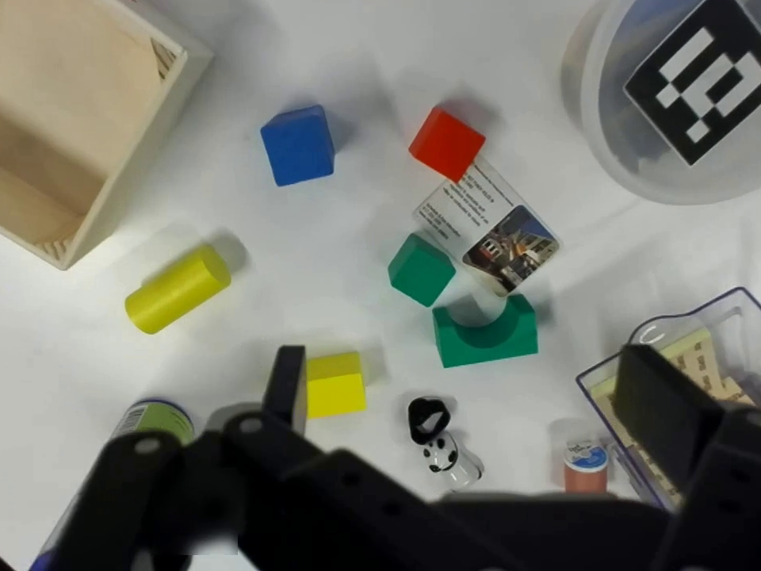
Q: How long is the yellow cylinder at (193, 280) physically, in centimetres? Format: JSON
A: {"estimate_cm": 6.6}
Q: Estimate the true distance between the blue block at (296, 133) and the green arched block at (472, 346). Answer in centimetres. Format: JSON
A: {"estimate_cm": 16.9}
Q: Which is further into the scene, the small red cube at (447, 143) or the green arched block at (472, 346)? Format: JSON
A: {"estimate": "green arched block"}
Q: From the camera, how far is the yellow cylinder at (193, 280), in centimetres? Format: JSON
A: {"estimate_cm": 34.4}
